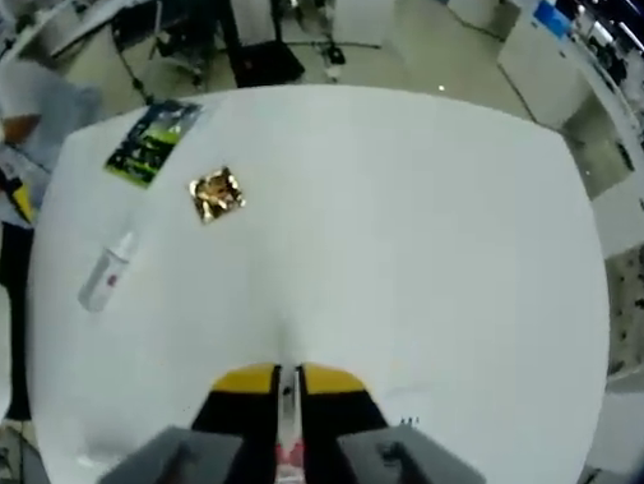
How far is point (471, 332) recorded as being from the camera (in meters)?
0.287

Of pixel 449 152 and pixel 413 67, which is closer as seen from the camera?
pixel 449 152

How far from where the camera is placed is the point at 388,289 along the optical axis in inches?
11.59

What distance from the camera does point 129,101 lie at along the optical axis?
49.94 inches

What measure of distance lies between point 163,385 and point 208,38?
180.8cm

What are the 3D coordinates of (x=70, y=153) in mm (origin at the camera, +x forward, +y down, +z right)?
(312, -173, -464)

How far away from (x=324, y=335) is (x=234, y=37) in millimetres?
699

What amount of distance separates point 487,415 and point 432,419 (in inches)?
3.82

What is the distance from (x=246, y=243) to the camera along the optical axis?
29.5cm

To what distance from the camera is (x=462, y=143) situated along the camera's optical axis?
0.374 metres

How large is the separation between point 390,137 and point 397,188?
86 millimetres

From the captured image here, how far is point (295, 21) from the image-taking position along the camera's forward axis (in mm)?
1432

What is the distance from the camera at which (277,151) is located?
1.101ft

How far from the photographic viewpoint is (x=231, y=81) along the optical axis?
1.328 metres

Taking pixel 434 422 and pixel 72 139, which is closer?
pixel 434 422

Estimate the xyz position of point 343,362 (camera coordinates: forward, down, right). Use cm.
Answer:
(26.6, 12.8, 2.6)

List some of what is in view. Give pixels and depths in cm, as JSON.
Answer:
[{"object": "tabletop", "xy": [416, 236], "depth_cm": 31.7}, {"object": "broad white table", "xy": [390, 236], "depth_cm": 31.3}, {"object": "pale polished floor", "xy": [390, 51], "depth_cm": 156.2}]

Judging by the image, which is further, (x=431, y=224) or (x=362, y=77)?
(x=362, y=77)
